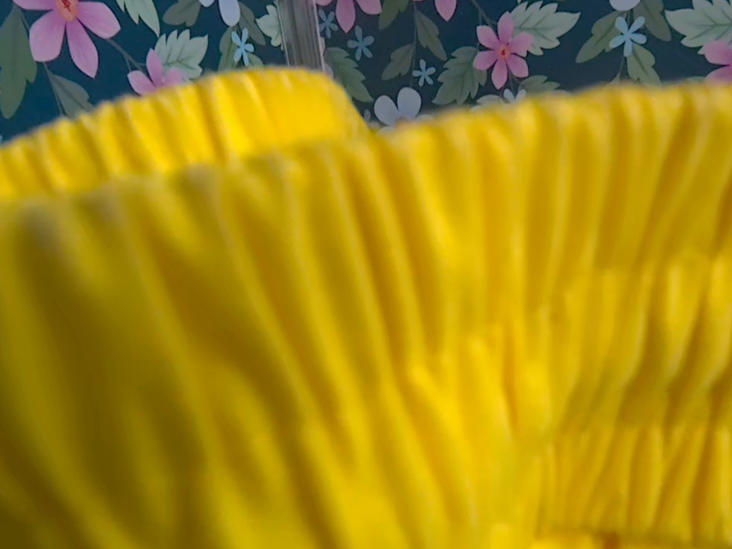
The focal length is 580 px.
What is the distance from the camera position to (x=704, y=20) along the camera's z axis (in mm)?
565

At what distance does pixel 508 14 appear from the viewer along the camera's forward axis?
2.131 feet

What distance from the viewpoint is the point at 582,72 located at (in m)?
0.638

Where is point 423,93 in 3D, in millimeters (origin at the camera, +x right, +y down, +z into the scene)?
(74, -202, 734)

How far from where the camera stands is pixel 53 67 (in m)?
0.516

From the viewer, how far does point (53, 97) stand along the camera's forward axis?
518 millimetres

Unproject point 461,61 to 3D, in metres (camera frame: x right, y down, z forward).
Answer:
(0.115, -0.227, 0.695)

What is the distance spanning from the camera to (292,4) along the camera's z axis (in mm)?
739

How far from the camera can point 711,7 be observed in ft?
1.832

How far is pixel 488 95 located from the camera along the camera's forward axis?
0.698 metres

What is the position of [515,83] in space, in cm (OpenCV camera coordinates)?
(17.5, -20.1, 67.6)

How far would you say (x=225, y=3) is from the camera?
66.9 cm
